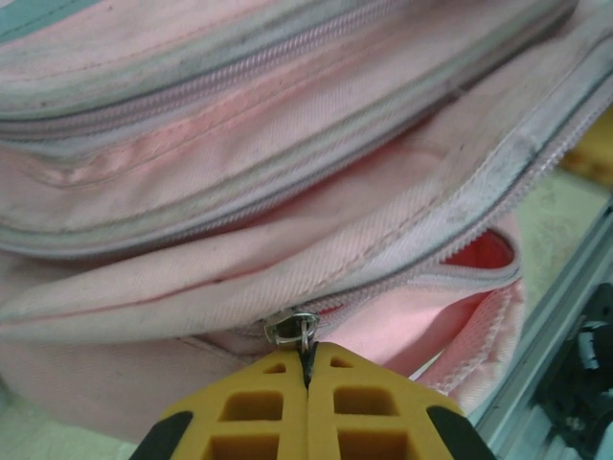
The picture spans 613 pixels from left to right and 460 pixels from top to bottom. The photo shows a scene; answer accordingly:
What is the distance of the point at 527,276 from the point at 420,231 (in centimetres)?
36.7

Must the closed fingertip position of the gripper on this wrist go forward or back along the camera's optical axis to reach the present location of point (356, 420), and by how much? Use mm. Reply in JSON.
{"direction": "back", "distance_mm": 34}

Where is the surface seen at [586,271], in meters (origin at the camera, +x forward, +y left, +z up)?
(0.432, -0.330, -0.048)

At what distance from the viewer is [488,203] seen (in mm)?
87

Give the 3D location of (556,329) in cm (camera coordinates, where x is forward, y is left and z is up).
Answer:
(37.4, -25.4, -10.0)

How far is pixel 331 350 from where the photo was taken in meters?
0.087

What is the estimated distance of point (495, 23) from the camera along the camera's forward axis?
110 millimetres

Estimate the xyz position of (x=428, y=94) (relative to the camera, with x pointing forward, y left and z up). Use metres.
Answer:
(0.111, -0.037, 0.040)

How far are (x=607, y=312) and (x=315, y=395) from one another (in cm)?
46.5

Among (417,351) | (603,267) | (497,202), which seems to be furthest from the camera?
(603,267)

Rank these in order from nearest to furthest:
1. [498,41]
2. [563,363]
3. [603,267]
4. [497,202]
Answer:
[497,202] → [498,41] → [563,363] → [603,267]

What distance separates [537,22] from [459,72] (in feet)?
0.089

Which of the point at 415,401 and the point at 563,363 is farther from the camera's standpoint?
the point at 563,363

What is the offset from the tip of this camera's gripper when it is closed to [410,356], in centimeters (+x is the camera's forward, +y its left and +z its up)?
(5.9, -4.2, -1.7)

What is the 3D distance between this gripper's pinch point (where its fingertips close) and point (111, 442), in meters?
0.162

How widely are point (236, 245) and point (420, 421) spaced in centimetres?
5.9

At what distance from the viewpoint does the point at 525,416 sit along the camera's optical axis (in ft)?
1.047

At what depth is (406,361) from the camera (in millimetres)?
152

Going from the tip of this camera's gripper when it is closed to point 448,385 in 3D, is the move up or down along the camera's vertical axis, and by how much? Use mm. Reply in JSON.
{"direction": "down", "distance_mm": 25}

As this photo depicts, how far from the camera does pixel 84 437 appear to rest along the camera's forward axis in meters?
0.189

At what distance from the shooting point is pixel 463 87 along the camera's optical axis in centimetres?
11.2

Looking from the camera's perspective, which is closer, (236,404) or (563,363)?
(236,404)

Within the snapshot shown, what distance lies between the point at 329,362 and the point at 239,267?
3.3 centimetres

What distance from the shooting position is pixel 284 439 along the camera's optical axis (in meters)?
0.056

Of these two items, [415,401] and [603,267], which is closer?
[415,401]

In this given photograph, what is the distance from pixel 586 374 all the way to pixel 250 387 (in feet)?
1.309

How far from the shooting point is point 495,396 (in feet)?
1.031
